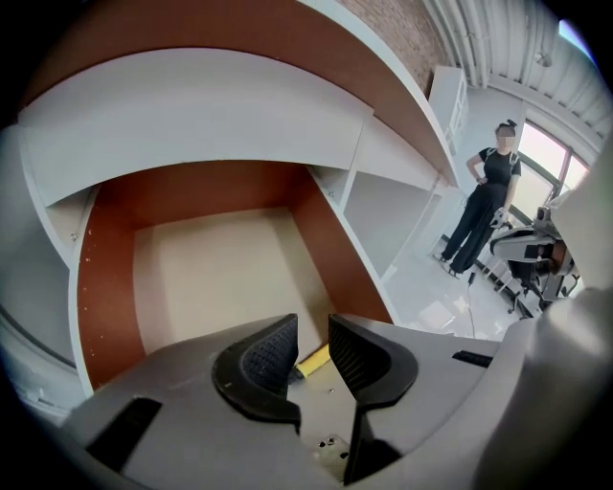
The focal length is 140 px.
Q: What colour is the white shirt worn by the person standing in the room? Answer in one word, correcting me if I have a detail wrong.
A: Black
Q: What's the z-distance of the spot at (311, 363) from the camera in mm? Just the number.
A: 155
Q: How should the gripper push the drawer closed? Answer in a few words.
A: Gently, pushing on its front panel
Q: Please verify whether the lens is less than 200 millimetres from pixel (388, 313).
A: yes
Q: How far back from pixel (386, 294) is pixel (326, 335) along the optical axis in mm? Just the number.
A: 41
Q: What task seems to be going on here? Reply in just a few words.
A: Possibly placing or retrieving a drawer item
